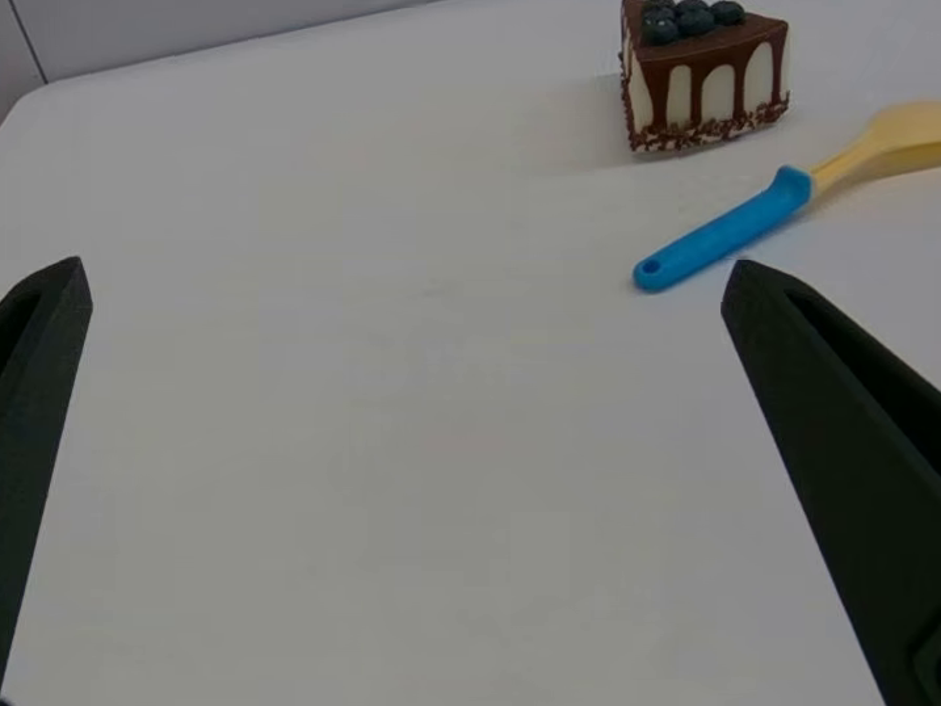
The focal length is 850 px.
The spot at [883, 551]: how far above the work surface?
12.2 centimeters
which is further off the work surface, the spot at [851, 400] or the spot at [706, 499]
the spot at [851, 400]
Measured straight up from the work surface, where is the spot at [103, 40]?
2.4 centimeters
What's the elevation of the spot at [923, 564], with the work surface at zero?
12.6 centimeters
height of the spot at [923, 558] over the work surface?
12.7 centimeters
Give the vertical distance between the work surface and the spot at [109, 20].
3.6 centimeters
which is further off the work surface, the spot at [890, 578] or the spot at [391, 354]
the spot at [890, 578]
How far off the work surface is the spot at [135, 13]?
3.7 centimeters
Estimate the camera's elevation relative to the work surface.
20.3 centimeters
